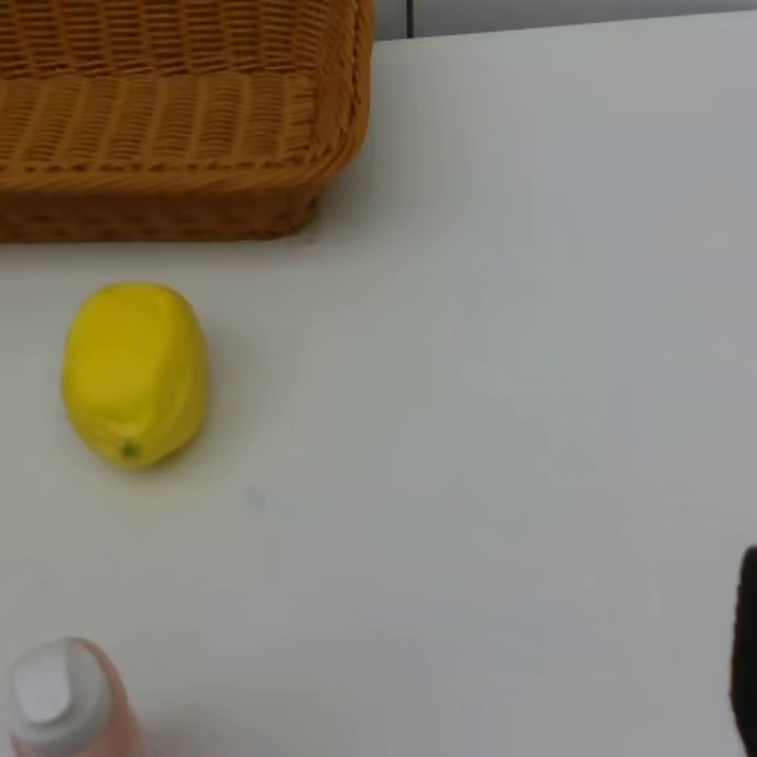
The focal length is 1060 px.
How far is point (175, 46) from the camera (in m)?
0.628
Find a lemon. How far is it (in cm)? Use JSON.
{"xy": [135, 370], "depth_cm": 42.3}
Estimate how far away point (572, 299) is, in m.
0.496
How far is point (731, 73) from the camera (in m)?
0.598
